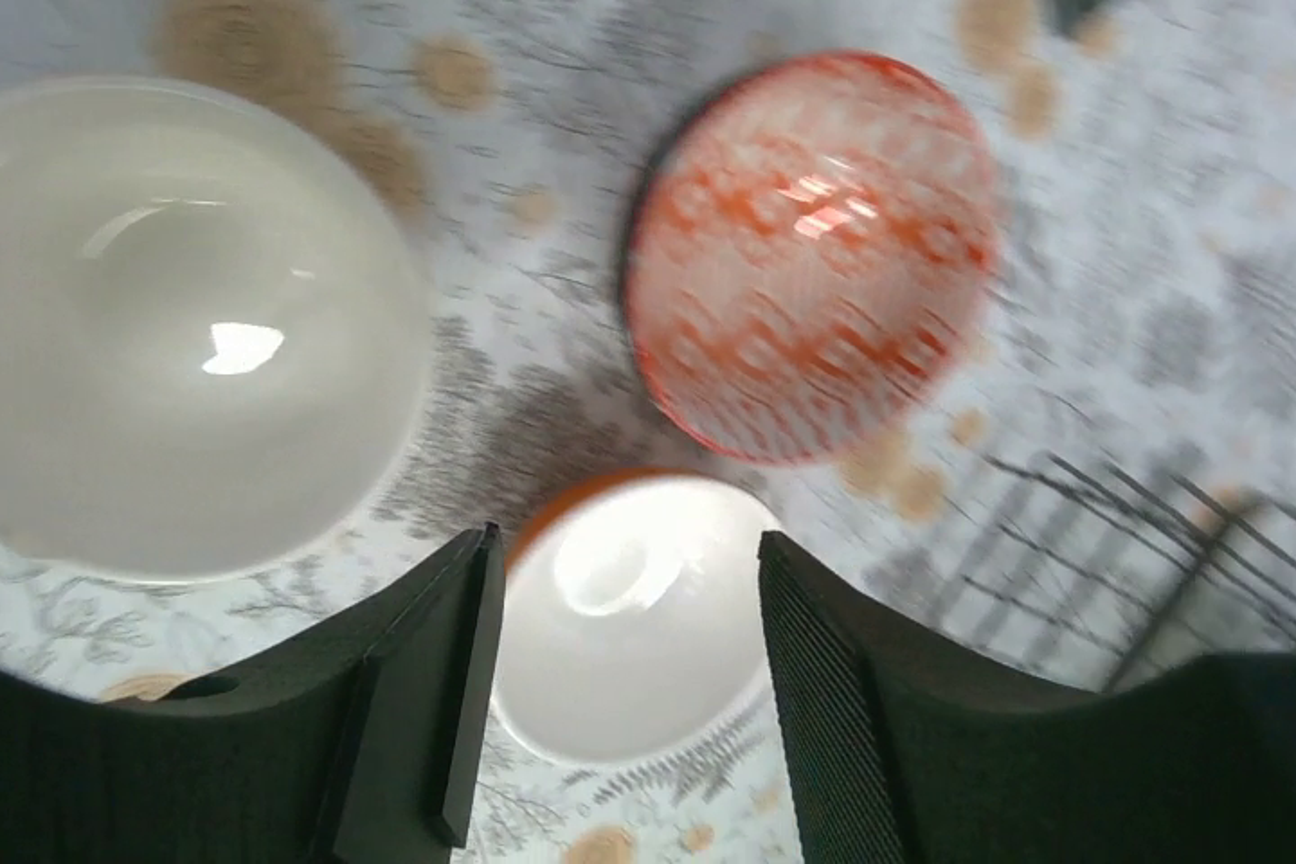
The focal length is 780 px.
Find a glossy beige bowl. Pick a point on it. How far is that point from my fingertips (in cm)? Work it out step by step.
Where the fingertips would meet: at (626, 538), depth ≈ 14.9 cm
Glossy beige bowl: at (141, 324), depth ≈ 22.4 cm
Ahead = object depth - fingertip depth = 22.4 - 14.9 = 7.5 cm
Right of the fingertips ≈ -14.3 cm
Down from the fingertips ≈ -5.2 cm
Straight-line distance = sqrt(ahead^2 + right^2 + down^2) = sqrt(7.5^2 + (-14.3)^2 + (-5.2)^2) = 17.0 cm
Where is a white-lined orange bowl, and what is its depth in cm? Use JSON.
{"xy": [636, 621], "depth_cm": 31.2}
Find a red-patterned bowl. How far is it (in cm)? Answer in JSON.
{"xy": [816, 252], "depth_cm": 26.7}
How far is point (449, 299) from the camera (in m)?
0.256
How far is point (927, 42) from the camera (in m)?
0.289
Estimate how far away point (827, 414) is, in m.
0.258
